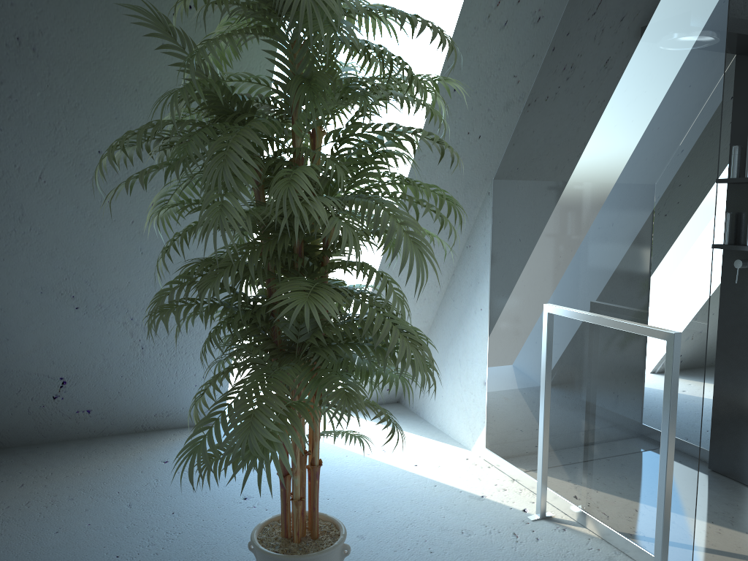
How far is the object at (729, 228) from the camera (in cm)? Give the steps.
Edges: (730, 212), (728, 244)
True size ≈ 14.6 cm
Apparent size = √((730 − 728)² + (244 − 212)²) = 32 px
Focal length ≈ 650 px
Depth = focal length × true size / apparent size = 650 × 14.6 / 32 = 296.6 cm
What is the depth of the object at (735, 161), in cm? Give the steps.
Edges: (736, 145), (733, 178)
True size ≈ 14.8 cm
Apparent size = √((736 − 733)² + (178 − 145)²) = 33 px
Depth = focal length × true size / apparent size = 650 × 14.8 / 33 = 291.5 cm
